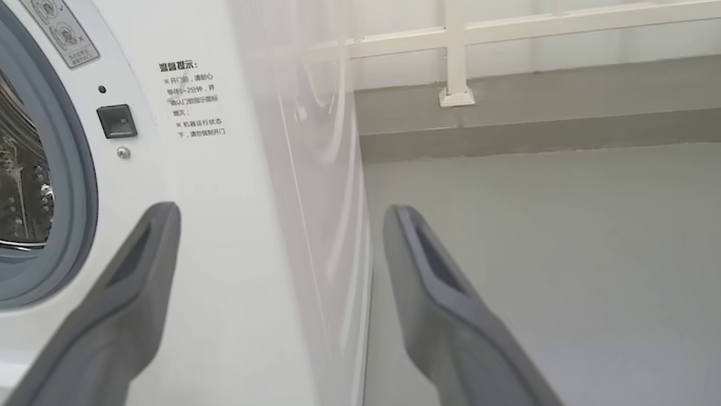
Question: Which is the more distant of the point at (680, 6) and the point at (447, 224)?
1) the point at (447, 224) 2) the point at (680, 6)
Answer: 2)

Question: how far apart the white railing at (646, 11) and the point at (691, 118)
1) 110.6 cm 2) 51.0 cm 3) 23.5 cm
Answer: 3)

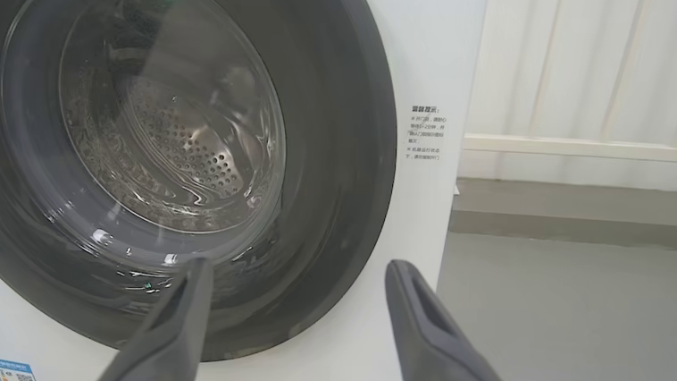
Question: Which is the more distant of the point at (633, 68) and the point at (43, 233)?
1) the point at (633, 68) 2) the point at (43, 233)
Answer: 1)

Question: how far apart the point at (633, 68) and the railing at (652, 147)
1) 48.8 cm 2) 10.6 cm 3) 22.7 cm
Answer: 3)

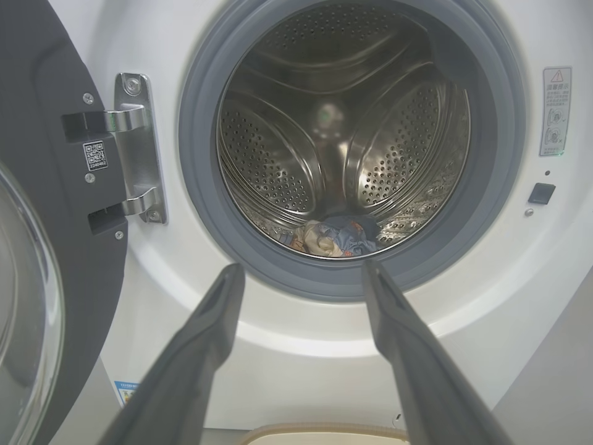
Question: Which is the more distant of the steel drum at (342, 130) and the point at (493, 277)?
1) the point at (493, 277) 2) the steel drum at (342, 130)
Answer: 2)

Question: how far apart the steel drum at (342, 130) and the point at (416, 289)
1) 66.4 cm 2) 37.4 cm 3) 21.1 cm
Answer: 2)

